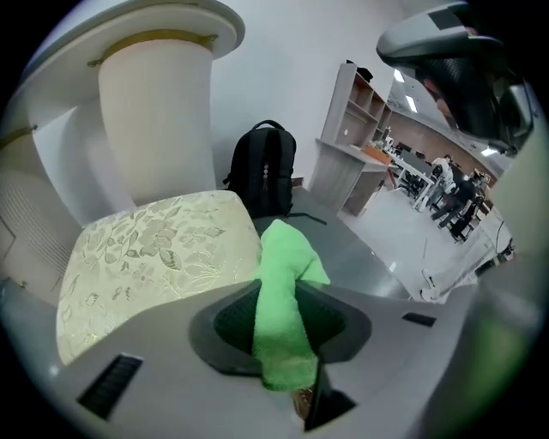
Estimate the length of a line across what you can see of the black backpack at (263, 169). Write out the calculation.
True size ≈ 29.3 cm
Edge pixels: (231, 167), (292, 171)
Size in the image = √((292 − 231)² + (171 − 167)²) = 61 px
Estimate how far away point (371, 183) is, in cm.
117.5
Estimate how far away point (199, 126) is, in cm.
23.8
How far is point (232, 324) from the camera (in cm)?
6.6
